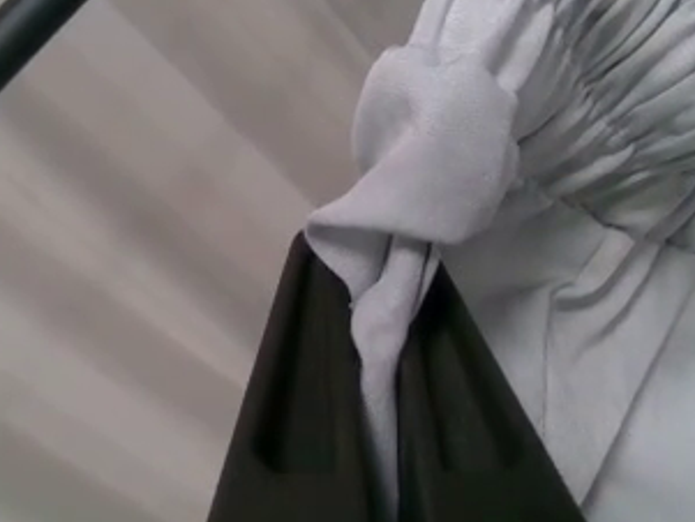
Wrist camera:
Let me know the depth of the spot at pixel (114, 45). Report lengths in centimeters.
About 92.4 cm from the camera.
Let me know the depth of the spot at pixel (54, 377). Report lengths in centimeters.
About 100.4 cm from the camera.
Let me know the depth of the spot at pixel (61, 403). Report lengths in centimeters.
About 102.2 cm from the camera.
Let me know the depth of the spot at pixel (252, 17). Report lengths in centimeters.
About 101.0 cm from the camera.
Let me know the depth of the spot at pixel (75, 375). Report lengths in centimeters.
About 101.9 cm from the camera.
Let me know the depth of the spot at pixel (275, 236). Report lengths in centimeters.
About 111.2 cm from the camera.
